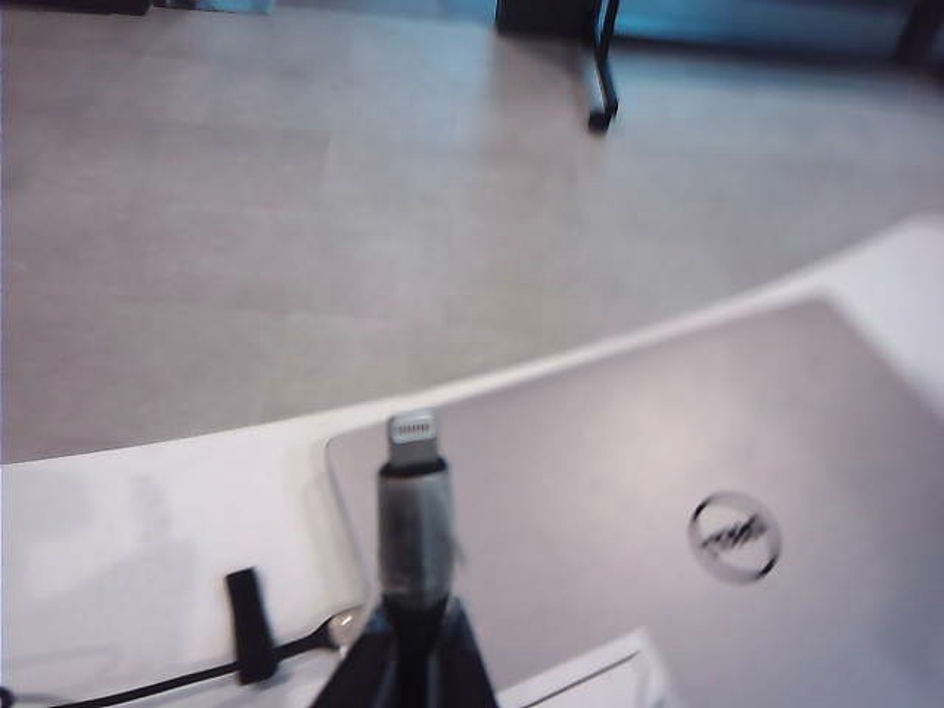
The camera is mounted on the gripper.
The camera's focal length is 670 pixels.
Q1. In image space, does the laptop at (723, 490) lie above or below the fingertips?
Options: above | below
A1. above

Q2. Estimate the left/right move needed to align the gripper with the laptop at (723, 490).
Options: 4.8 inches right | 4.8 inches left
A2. 4.8 inches right

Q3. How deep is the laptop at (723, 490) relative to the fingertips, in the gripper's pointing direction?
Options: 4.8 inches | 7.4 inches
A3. 7.4 inches

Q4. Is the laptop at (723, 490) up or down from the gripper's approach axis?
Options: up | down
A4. down

